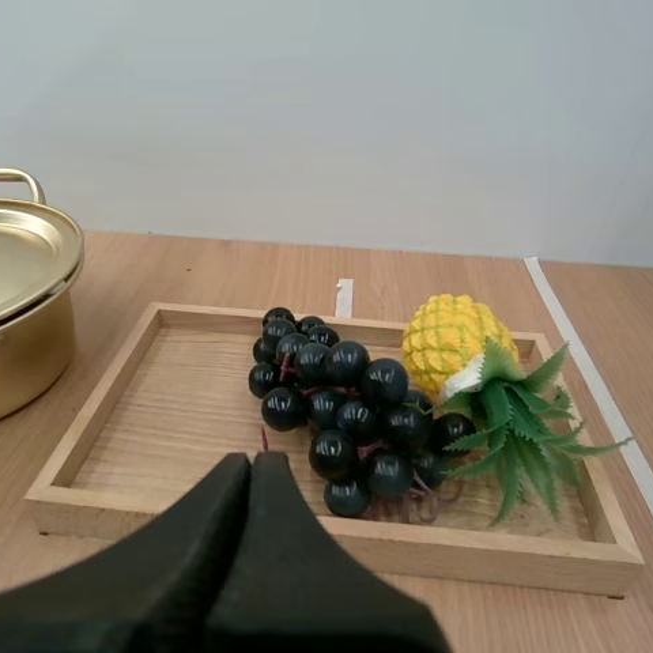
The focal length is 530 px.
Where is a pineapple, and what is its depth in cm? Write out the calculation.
Location: (461, 353)
Edges: (436, 296), (558, 486)
Apparent span = sqrt((558 - 436)^2 + (486 - 296)^2) = 226 px
Physical span ≈ 11.3 cm
Depth = focal length * physical span / apparent span = 530 * 11.3 / 226 = 26.5 cm
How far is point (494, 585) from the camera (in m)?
0.22
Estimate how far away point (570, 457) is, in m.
0.25
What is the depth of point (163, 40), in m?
0.39
